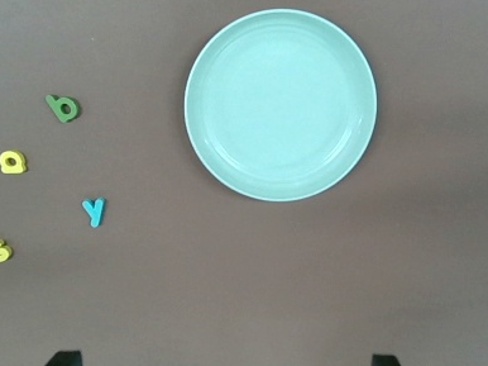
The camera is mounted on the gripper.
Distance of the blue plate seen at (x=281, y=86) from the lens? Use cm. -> Around 51.9 centimeters.
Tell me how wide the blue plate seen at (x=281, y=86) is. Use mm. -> I'd put it at 198 millimeters.
